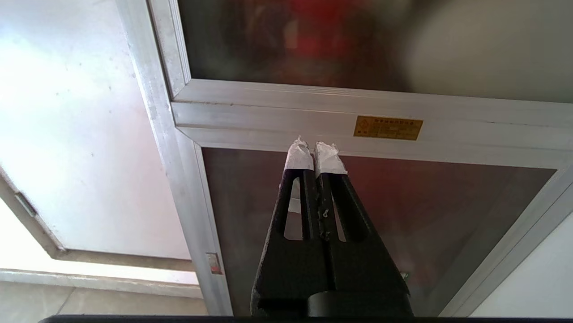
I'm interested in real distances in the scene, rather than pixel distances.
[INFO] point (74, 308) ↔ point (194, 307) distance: 45.8 centimeters
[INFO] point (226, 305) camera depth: 78.5 centimeters
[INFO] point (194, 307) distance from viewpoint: 103.5 centimeters
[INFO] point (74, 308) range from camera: 105.8 centimeters
